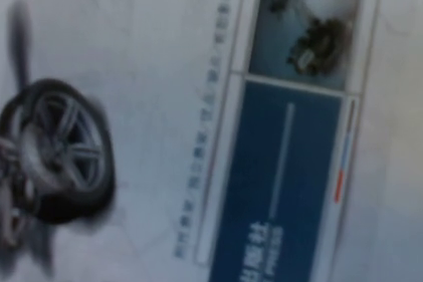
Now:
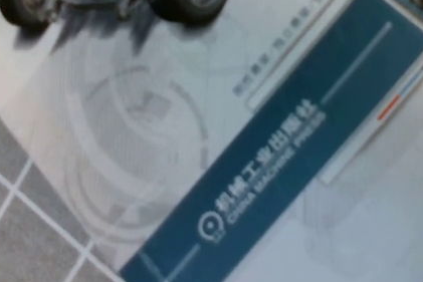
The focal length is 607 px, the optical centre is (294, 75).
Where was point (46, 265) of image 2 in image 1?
out of view
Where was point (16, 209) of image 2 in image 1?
out of view
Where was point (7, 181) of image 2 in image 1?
out of view
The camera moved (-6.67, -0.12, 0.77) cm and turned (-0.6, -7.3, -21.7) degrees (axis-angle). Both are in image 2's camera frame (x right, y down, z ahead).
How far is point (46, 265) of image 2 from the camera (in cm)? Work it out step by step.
Match in image 1: out of view, so can't triangulate
Estimated depth ≈ 27.0 cm
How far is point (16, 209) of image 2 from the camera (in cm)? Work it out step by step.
Match in image 1: out of view, so can't triangulate
Estimated depth ≈ 27.9 cm
